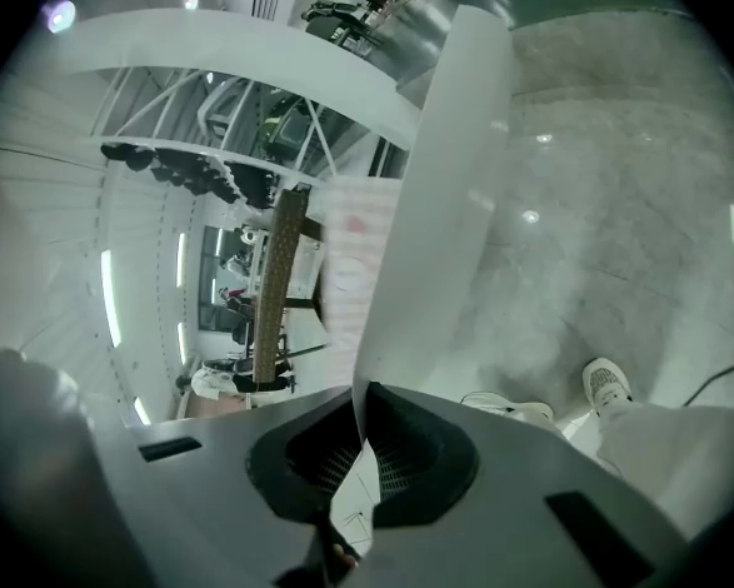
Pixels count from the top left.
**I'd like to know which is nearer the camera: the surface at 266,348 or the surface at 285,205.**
surface at 285,205

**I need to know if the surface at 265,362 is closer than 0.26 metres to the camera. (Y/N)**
N

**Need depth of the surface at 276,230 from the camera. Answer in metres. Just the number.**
0.384

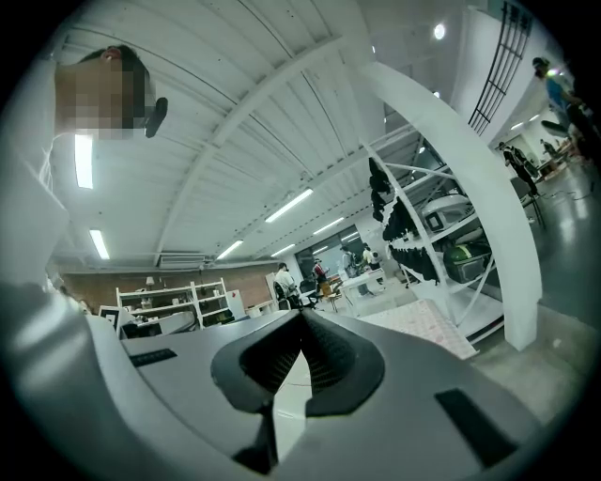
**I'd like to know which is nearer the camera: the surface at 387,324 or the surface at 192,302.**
surface at 387,324

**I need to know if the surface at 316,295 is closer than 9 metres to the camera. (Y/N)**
Y

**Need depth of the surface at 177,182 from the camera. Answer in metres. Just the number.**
1.656

